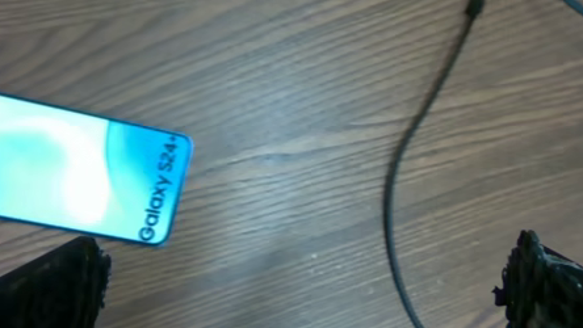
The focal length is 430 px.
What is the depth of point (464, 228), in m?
0.334
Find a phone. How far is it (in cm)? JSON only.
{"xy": [20, 160], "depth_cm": 26.6}
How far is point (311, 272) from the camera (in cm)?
30.0
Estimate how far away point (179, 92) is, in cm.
30.9
